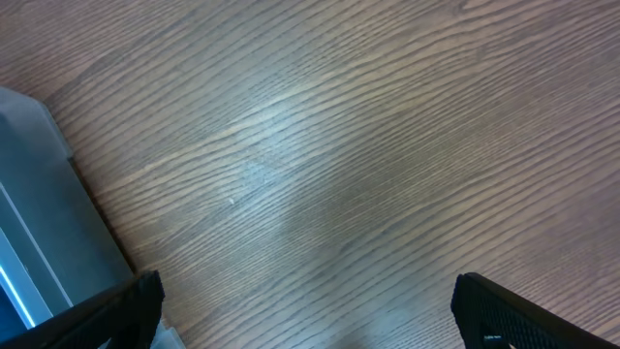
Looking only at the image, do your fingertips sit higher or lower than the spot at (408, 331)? higher
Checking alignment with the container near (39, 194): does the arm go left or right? left
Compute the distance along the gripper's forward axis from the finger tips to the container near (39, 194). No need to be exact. 6 in
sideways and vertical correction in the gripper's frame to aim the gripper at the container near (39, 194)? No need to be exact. left by 8 in; down by 2 in
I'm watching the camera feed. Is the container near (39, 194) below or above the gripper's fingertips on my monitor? above
